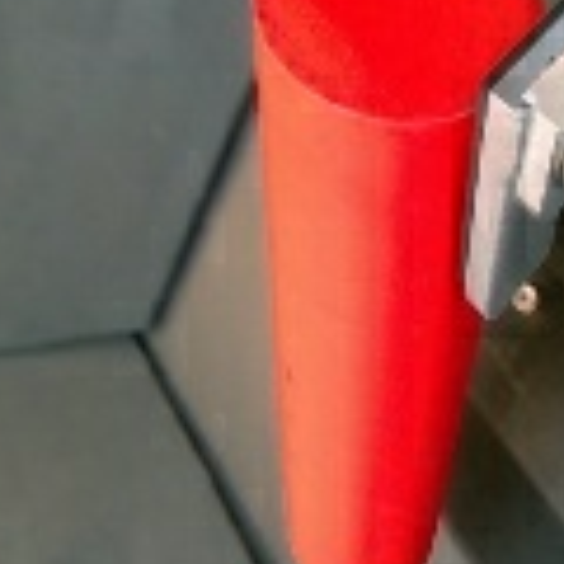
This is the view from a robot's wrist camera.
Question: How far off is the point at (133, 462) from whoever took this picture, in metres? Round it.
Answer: 0.46

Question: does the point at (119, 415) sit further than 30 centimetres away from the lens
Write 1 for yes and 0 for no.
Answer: 1

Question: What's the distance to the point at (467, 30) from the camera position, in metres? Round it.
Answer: 0.12

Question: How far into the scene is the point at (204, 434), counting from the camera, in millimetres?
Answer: 463

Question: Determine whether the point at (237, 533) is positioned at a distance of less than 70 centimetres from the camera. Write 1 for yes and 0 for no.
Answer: 1

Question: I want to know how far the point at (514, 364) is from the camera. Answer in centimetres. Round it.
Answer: 32

